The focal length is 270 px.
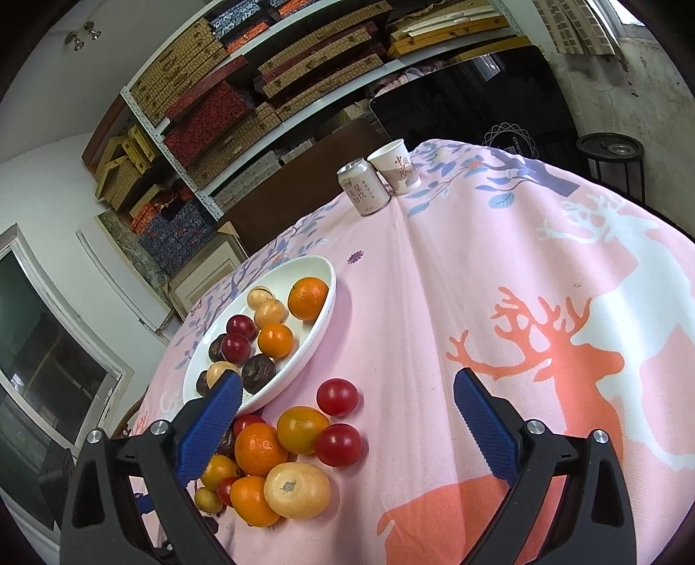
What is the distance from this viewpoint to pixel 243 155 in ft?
3.483

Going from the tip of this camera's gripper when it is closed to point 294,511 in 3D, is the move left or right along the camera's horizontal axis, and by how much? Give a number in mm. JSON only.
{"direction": "left", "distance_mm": 34}

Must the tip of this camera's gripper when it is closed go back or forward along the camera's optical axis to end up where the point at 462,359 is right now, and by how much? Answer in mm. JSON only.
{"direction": "forward", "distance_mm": 29}

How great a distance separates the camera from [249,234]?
123.6 cm

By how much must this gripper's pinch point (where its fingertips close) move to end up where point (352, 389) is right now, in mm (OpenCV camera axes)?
(1, 29, 53)

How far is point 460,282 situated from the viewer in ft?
0.673

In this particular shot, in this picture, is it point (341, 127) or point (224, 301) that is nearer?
point (224, 301)

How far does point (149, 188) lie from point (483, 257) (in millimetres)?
1874

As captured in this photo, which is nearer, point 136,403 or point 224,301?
point 224,301

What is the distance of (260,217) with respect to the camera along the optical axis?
3.939ft

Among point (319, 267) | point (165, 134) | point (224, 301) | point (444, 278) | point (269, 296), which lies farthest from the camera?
point (165, 134)

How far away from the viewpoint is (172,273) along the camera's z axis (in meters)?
1.455

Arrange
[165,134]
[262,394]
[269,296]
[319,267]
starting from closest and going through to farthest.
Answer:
[262,394], [319,267], [269,296], [165,134]

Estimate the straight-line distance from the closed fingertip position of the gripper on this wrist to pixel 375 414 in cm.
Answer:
6.3

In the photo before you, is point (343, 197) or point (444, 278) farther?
point (343, 197)

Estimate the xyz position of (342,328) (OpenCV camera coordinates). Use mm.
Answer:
(-6, 32, 264)

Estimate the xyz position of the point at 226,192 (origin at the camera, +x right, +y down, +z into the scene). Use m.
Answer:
(-0.624, -0.532, 1.190)

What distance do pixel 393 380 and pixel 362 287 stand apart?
13.5 cm

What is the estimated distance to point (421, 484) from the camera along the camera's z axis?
0.377 ft

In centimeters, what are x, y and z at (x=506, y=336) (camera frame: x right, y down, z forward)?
(10.1, 2.5, 15.1)

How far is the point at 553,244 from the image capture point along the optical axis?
0.549ft

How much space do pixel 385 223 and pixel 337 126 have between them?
974mm

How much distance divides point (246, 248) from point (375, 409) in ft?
4.131

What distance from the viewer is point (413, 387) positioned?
16.7cm

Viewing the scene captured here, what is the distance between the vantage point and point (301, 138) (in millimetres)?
1145

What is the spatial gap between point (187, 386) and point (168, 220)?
1.455m

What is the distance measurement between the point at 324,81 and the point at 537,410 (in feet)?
4.187
